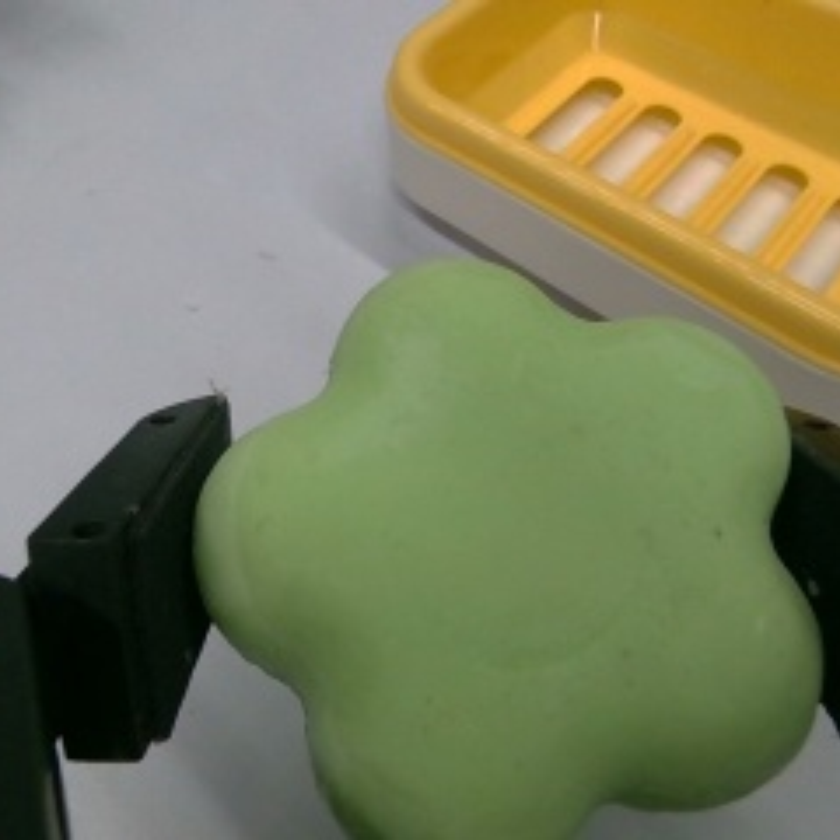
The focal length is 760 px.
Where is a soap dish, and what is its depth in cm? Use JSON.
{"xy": [775, 169], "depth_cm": 18.6}
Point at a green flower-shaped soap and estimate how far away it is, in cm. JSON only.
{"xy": [488, 565], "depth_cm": 6.2}
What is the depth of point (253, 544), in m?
0.06
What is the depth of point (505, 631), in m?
0.06
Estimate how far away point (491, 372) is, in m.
0.07
